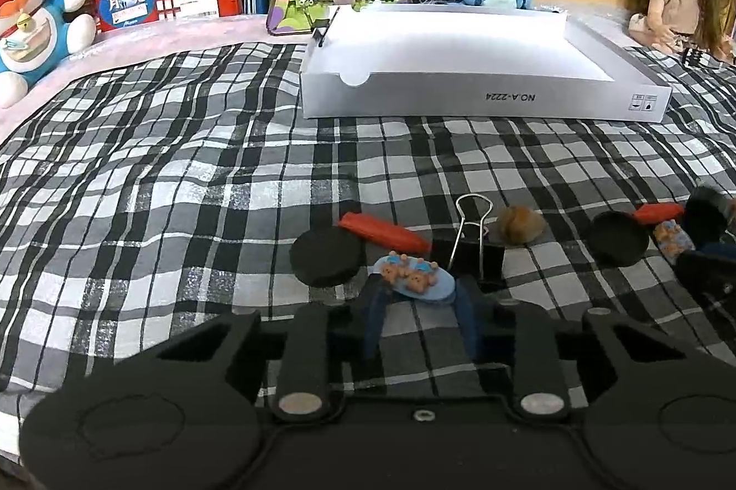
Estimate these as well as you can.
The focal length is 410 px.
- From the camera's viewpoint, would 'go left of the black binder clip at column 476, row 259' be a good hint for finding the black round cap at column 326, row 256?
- yes
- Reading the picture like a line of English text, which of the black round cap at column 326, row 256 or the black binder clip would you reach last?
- the black binder clip
